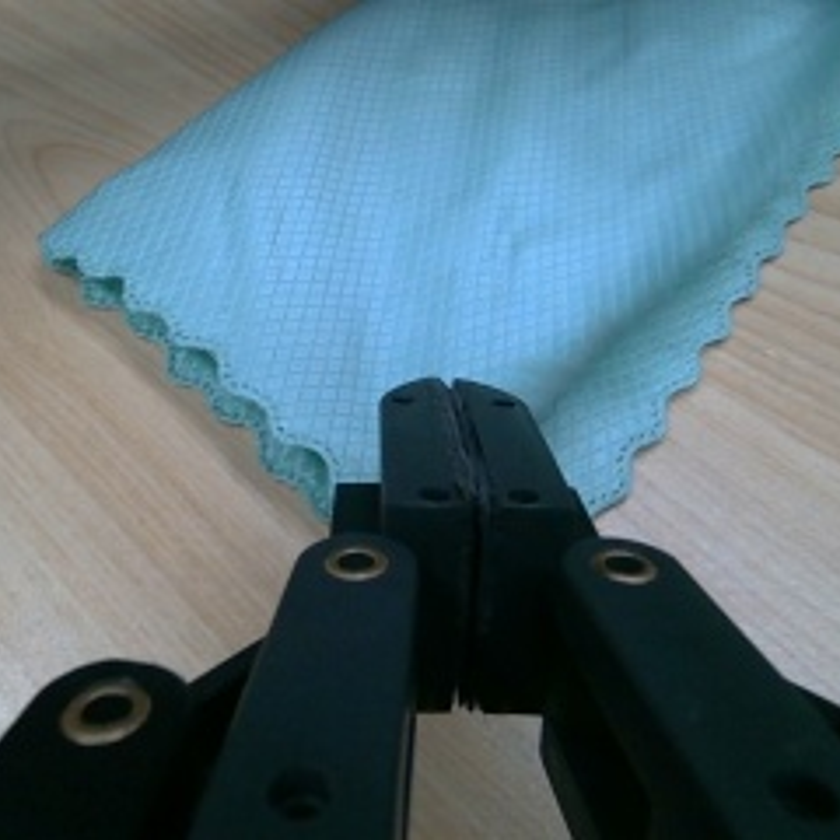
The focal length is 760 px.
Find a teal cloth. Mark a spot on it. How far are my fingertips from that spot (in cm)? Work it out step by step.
Where the fingertips would meet: at (444, 464), depth ≈ 11.2 cm
Teal cloth: at (484, 201), depth ≈ 16.5 cm
Forward = object depth - fingertip depth = 16.5 - 11.2 = 5.3 cm
Right of the fingertips ≈ 1.3 cm
Down from the fingertips ≈ -5.4 cm
Total distance = √(forward² + right² + down²) = √(5.3² + 1.3² + (-5.4)²) = 7.7 cm
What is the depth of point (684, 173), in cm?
16.9
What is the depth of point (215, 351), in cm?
13.9
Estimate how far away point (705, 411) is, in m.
0.135
